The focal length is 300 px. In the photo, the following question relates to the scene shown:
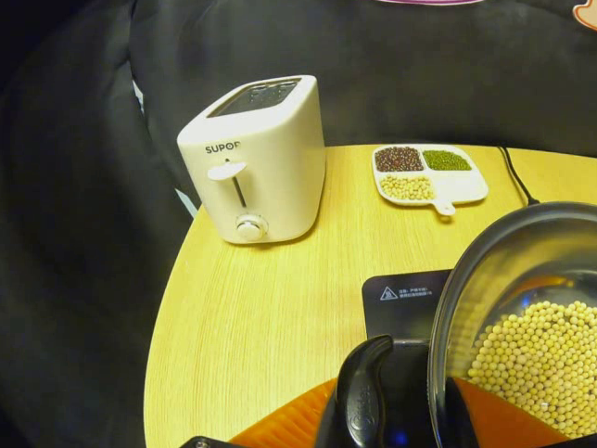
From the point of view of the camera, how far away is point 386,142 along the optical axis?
496 mm

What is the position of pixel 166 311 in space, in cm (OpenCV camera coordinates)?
(-15.9, 10.2, 30.4)

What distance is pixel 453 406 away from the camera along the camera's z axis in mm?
83

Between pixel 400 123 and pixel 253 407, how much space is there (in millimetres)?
498

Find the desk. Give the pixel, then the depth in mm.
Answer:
(247, 326), 272 mm

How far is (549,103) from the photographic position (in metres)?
0.34

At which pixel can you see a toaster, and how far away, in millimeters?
(257, 159), 258 millimeters

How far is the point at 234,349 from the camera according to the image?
25.5 cm

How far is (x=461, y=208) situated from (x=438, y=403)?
1.018ft

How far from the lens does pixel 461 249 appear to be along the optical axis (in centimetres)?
28.6

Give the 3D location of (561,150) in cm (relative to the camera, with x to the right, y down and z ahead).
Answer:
(50.4, -19.6, 40.8)

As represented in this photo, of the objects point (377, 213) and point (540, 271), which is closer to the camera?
point (540, 271)

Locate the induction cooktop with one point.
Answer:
[405,298]

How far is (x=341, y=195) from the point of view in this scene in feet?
1.29

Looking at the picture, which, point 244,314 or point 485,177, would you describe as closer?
point 244,314

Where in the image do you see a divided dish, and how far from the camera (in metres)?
(428,175), 0.375 metres

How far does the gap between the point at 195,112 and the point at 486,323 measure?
547 mm

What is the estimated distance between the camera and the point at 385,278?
0.23 m

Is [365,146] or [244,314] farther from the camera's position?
[365,146]

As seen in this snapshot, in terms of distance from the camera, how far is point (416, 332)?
0.612 feet

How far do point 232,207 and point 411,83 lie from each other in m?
0.34

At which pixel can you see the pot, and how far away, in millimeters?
(587,326), 123 millimeters
